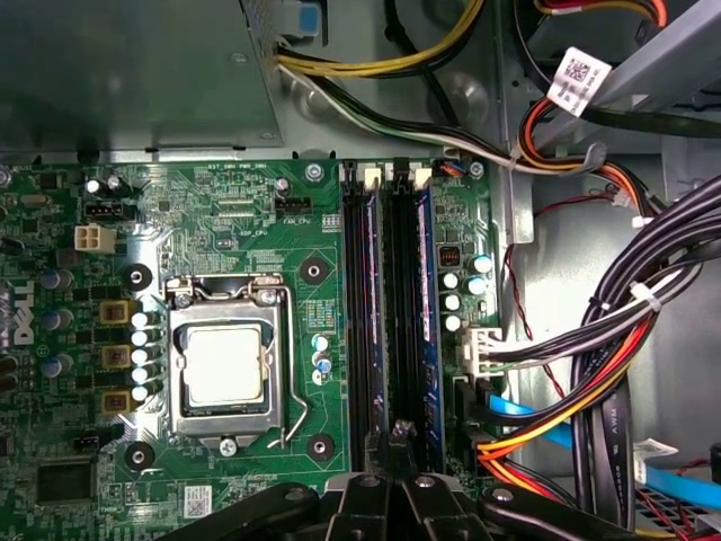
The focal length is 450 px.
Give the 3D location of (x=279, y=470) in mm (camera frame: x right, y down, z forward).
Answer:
(-34, 83, 188)

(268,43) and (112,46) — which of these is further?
(268,43)

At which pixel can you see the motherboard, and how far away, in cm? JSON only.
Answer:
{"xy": [224, 213], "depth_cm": 19.4}

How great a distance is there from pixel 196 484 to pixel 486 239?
0.163 m

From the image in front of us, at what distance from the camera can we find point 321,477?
0.189 meters

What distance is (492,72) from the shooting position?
0.216 m

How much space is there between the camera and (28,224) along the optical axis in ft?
0.613

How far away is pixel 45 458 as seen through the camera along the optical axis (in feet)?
0.597

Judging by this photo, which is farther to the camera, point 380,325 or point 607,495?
point 380,325

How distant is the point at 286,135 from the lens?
207 mm

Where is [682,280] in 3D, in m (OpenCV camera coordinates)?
(0.105, 0.001, 0.144)

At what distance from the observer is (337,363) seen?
193mm

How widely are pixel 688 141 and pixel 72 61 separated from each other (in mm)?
207

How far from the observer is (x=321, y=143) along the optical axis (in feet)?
0.682

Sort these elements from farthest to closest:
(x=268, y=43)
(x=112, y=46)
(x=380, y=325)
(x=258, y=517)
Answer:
(x=380, y=325), (x=268, y=43), (x=112, y=46), (x=258, y=517)

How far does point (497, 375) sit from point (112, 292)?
169 millimetres

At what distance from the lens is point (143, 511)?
18.3 cm

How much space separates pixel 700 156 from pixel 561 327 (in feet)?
0.306
